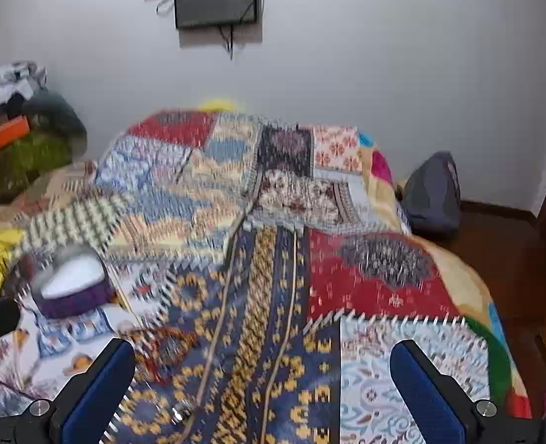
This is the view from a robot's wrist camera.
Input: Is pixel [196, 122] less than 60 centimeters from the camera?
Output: No
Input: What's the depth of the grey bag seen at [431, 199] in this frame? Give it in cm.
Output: About 134.4 centimeters
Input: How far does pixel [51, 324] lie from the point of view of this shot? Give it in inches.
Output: About 9.8 inches
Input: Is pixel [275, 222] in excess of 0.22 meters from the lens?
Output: Yes
